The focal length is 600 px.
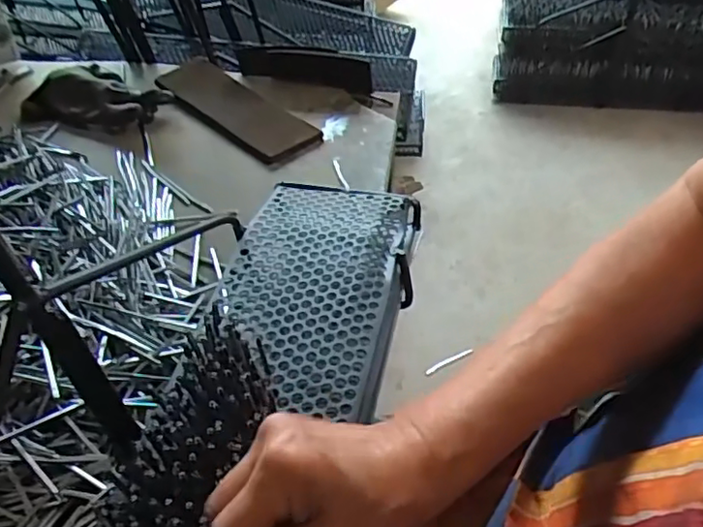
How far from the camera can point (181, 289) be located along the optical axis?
60.9cm

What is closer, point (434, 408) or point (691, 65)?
point (434, 408)

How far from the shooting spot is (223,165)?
0.73 metres

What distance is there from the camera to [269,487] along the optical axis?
264mm

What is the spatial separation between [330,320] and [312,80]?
489 mm

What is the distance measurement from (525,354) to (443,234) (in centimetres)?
105.6

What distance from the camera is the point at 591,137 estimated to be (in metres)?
1.59

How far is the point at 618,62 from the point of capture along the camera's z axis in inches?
62.42

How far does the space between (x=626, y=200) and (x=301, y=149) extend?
949 millimetres

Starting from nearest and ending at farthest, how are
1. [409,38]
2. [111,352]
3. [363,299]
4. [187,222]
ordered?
1. [363,299]
2. [111,352]
3. [187,222]
4. [409,38]

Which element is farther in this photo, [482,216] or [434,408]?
[482,216]

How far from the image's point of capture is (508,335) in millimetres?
333

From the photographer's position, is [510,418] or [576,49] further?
[576,49]

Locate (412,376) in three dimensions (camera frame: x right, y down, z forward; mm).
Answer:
(114, 209, 1118)

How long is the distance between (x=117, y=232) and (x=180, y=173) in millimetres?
116

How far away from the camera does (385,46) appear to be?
4.011 ft

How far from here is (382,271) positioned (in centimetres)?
50.5

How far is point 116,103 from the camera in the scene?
0.78 meters

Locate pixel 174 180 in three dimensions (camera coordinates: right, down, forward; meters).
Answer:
(-0.208, -0.098, 0.712)

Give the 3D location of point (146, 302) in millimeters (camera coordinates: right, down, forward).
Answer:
(-198, 38, 586)

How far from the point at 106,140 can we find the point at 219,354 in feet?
1.55

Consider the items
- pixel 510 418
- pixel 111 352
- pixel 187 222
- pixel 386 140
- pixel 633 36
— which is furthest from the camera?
pixel 633 36

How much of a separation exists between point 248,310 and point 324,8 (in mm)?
909
